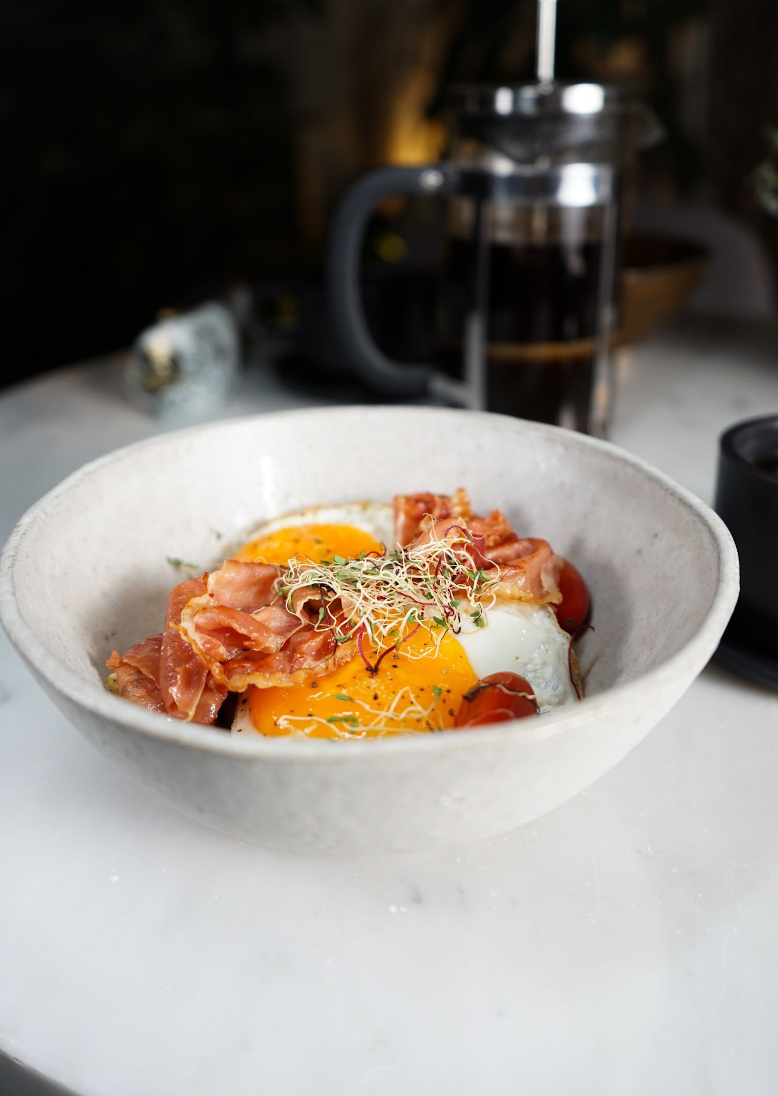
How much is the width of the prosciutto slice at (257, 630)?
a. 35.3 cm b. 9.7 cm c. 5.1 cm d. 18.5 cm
c
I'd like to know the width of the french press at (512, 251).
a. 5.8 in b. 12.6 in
a
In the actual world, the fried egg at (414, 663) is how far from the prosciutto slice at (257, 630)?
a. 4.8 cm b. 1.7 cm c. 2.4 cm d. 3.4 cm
a
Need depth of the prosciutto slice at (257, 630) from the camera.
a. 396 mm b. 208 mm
a
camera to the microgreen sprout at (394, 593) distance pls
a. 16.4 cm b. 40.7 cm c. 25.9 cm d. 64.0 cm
b
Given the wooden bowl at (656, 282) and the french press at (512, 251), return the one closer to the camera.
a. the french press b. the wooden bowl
a
